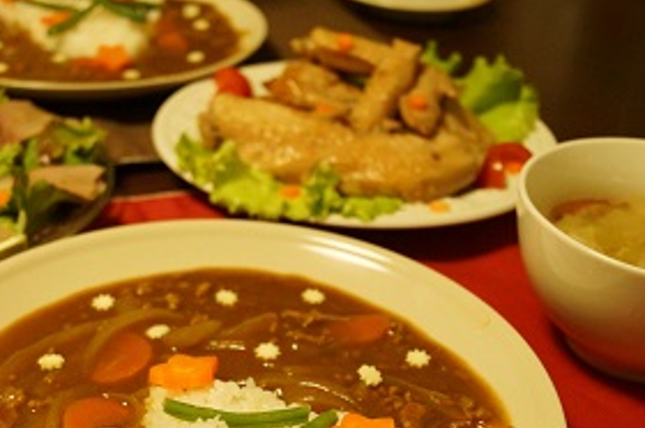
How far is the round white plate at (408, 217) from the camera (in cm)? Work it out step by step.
Edges: (156, 110), (516, 192)
Physical size: about 21.7 cm
Size in the image = sqrt((516 - 156)^2 + (192 - 110)^2) = 369 px
Focal length: about 1050 px
Distance = focal length * physical size / size in the image = 1050 * 21.7 / 369 = 61.7 cm
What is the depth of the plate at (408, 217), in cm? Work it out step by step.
Edges: (156, 110), (516, 192)
Physical size: about 21.7 cm
Size in the image = sqrt((516 - 156)^2 + (192 - 110)^2) = 369 px
Distance = focal length * physical size / size in the image = 1050 * 21.7 / 369 = 61.7 cm
